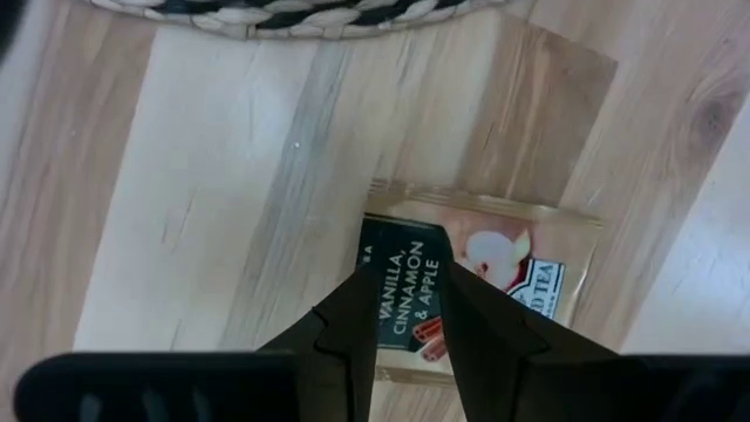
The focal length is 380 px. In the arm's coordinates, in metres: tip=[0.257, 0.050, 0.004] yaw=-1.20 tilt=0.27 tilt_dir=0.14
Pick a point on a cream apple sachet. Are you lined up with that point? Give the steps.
Cream apple sachet: at (522, 244)
Spot straight below the gripper: (407, 271)
Offset right in the picture ≈ 0.037 m
Offset up in the picture ≈ 0.008 m
Picture right, in the arm's axes = (cos(yaw), sin(yaw)) = (cos(-1.20), sin(-1.20)) = (0.362, -0.932)
Picture up, in the arm's axes = (-sin(yaw), cos(yaw)) = (0.932, 0.362)
Move = offset right · picture right + offset up · picture up = 0.037 · (0.362, -0.932) + 0.008 · (0.932, 0.362) = (0.021, -0.032) m
New position = tip + move = (0.257, 0.050) + (0.021, -0.032) = (0.278, 0.018) m
Distance to move = √(0.021² + (-0.032)²) = 0.038 m
Lined up (within 0.02 m)? 0.038 ≥ 0.02, so no
